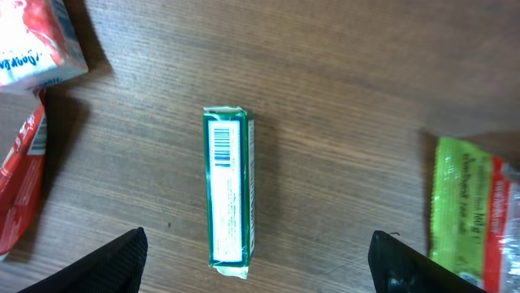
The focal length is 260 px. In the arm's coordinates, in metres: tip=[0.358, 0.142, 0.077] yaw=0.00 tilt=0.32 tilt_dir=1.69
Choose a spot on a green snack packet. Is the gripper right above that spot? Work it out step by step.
Green snack packet: pixel (228, 120)
Where the gripper would land: (262, 181)
Offset right in the image: about -0.018 m
Offset up in the image: about 0.043 m
Image right, in the arm's axes = (cos(yaw), sin(yaw)) = (cos(0.00), sin(0.00)) = (1.000, 0.000)
Image up, in the arm's axes = (-sin(yaw), cos(yaw)) = (0.000, 1.000)
Move = offset right * image right + offset up * image up = -0.018 * (1.000, 0.000) + 0.043 * (0.000, 1.000) = (-0.018, 0.043) m
New position = tip + move = (0.358, 0.142) + (-0.018, 0.043) = (0.340, 0.185) m
Distance to move = sqrt((-0.018)^2 + 0.043^2) = 0.047 m
Lined up (within 0.02 m)? 0.047 >= 0.02, so no
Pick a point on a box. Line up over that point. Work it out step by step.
Box: pixel (42, 60)
Where the gripper would land: (262, 181)
Offset right in the image: about -0.131 m
Offset up in the image: about 0.077 m
Image right, in the arm's axes = (cos(yaw), sin(yaw)) = (cos(0.00), sin(0.00)) = (1.000, 0.000)
Image up, in the arm's axes = (-sin(yaw), cos(yaw)) = (0.000, 1.000)
Move = offset right * image right + offset up * image up = -0.131 * (1.000, 0.000) + 0.077 * (0.000, 1.000) = (-0.131, 0.077) m
New position = tip + move = (0.358, 0.142) + (-0.131, 0.077) = (0.227, 0.219) m
Distance to move = sqrt((-0.131)^2 + 0.077^2) = 0.152 m
Lined up to begin with (within 0.02 m)? 0.152 >= 0.02, so no
